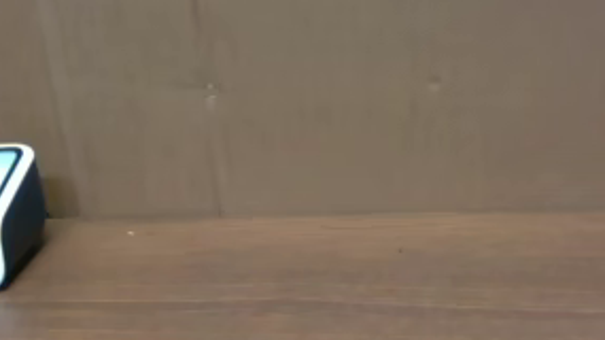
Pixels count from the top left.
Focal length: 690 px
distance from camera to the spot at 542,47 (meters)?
About 0.574 meters.
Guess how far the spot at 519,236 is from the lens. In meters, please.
About 0.568 meters.
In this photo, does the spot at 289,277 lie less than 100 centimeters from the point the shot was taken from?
Yes.
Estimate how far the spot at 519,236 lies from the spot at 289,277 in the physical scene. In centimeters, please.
About 19.0 centimeters.
